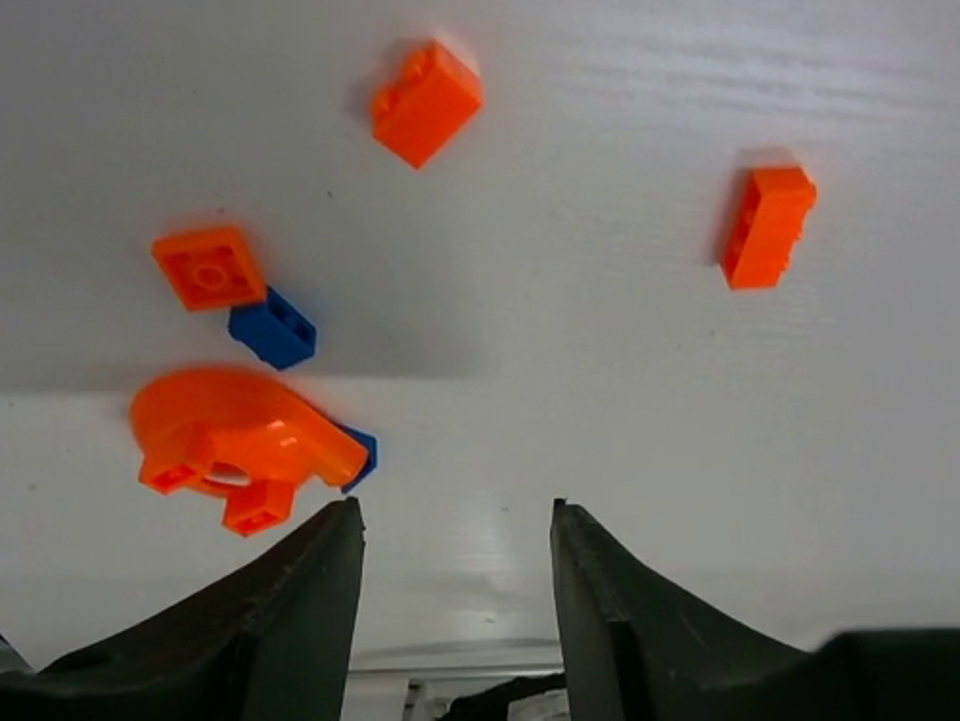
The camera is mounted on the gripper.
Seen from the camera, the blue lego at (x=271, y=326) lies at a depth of 15 cm.
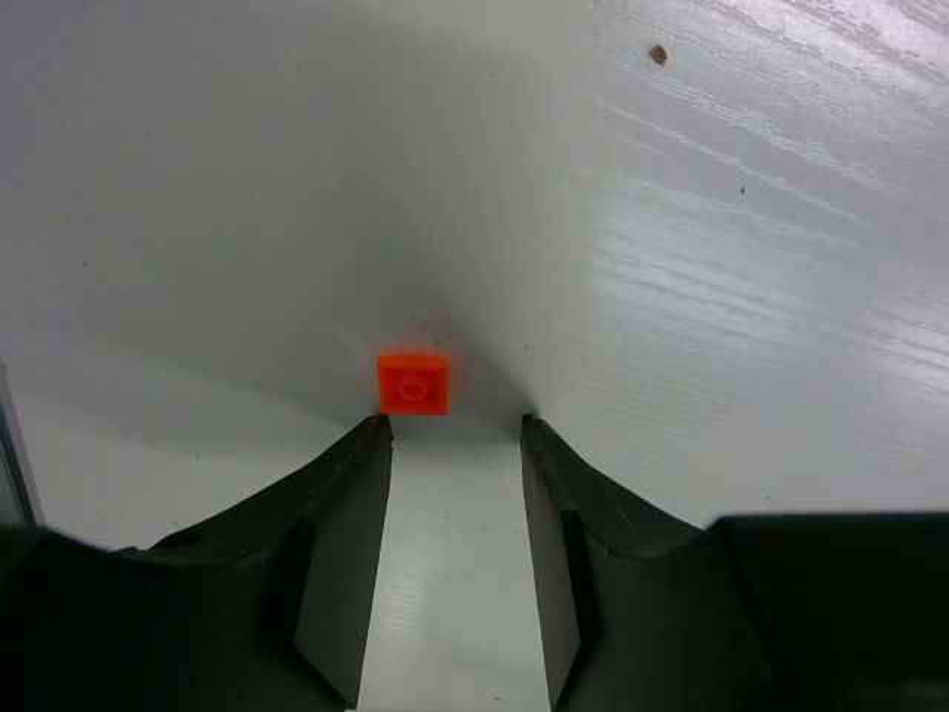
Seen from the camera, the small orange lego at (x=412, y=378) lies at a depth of 13 cm.
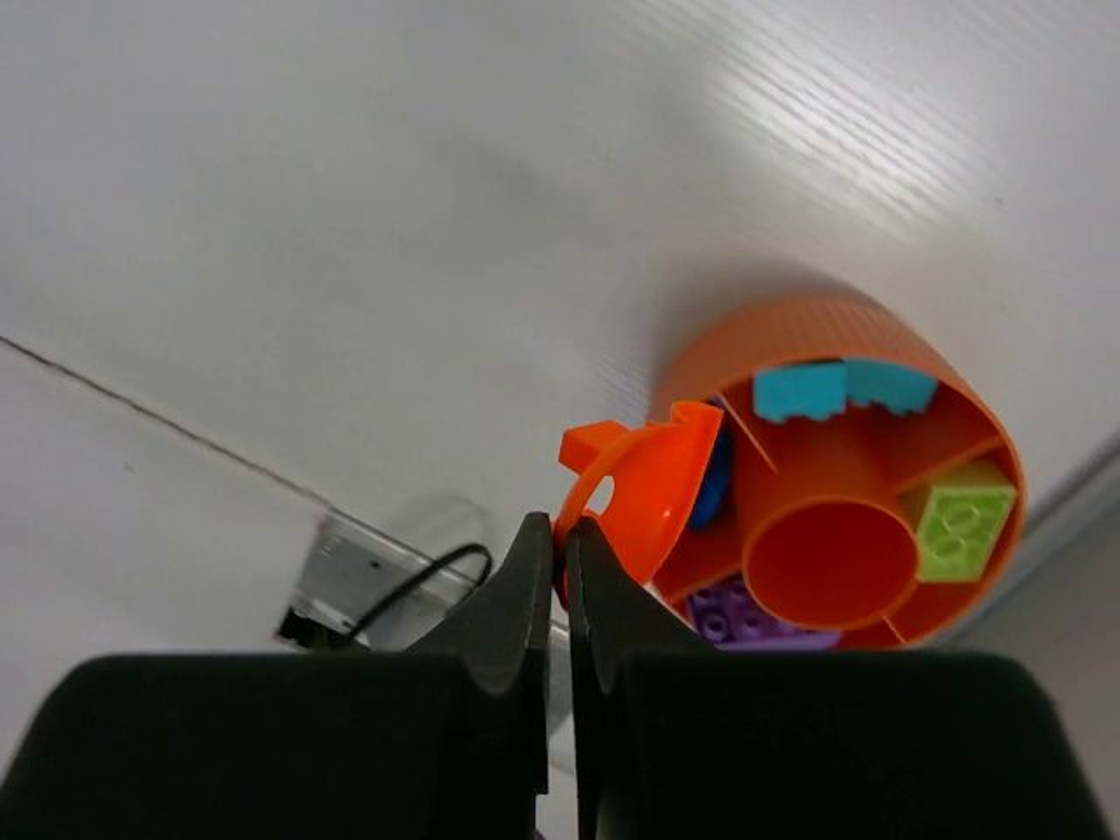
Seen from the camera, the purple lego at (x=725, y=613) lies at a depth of 29 cm.
